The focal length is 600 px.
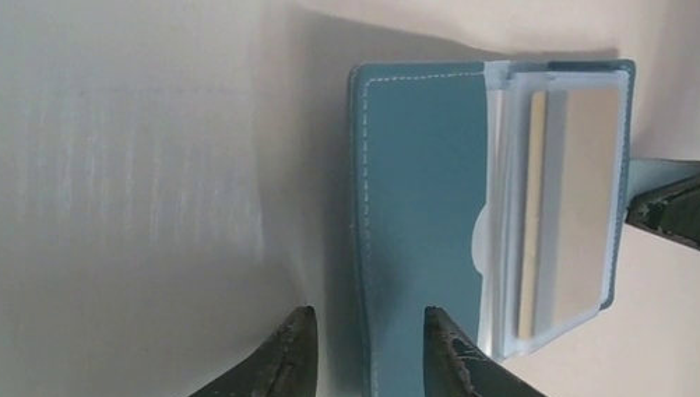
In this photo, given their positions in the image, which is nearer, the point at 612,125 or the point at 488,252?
the point at 488,252

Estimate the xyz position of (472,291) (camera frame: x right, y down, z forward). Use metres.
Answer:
(0.037, 0.028, 0.178)

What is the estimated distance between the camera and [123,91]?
0.115m

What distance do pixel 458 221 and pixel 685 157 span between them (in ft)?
0.660

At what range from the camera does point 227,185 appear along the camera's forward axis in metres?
0.132

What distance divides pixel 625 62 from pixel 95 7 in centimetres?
19.3

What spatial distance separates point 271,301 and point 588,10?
0.530 feet

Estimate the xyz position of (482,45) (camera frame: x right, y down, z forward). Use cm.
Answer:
(4.0, -4.6, 18.3)

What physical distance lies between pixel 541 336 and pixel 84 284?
0.523ft

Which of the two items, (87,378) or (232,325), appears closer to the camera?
(87,378)

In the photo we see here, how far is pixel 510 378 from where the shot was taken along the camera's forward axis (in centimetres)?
9.6

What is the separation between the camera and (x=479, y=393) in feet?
0.290

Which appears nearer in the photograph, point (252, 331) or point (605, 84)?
point (252, 331)

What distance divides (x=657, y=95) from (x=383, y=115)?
0.610ft

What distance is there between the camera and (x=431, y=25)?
0.550ft

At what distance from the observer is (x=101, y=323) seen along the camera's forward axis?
0.117m

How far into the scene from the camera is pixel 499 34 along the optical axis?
188 mm

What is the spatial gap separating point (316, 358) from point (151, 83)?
0.225ft

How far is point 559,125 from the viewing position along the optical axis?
7.97 inches

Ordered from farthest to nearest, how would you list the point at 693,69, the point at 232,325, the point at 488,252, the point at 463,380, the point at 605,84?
the point at 693,69
the point at 605,84
the point at 488,252
the point at 232,325
the point at 463,380

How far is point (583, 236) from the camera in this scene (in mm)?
224

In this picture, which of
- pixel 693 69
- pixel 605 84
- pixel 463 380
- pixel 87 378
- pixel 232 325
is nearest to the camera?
pixel 463 380

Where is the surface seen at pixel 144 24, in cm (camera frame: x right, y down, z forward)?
(-3.8, -3.2, 11.6)
